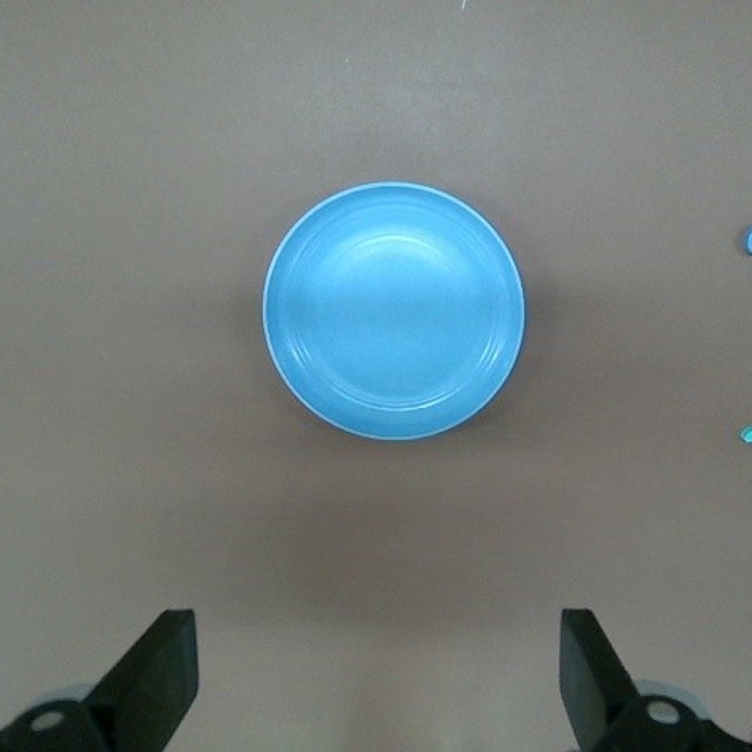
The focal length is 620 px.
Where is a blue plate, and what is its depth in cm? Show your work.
Pixel: (394, 298)
Edges: (263, 310), (523, 310)
Apparent size = 523 - 263 = 260 px
True size: about 19.8 cm
Depth = focal length * true size / apparent size = 620 * 19.8 / 260 = 47.2 cm
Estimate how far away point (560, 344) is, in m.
0.499
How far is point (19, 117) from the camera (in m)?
0.448
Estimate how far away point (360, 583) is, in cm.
56.5
